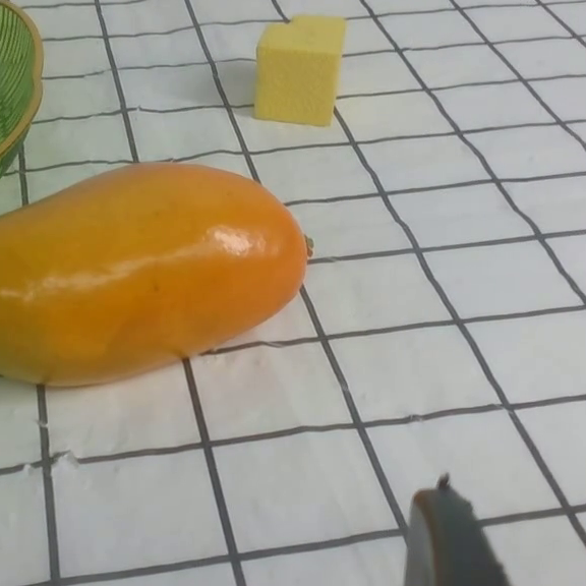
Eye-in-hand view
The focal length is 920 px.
the yellow foam cube located at column 299, row 46 physical width	36mm.
camera-to-grid cloth located at column 539, row 336 distance	314mm.
depth reading for the yellow foam cube located at column 299, row 46	399mm.
